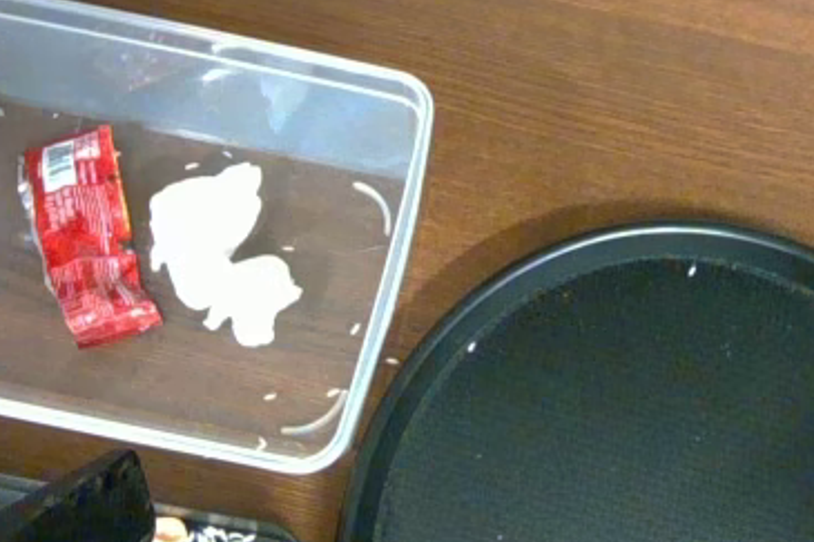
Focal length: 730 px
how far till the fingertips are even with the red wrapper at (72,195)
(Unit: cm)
Around 28.8 cm.
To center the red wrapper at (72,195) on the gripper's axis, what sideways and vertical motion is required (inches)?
Left 9.3 in and down 3.3 in.
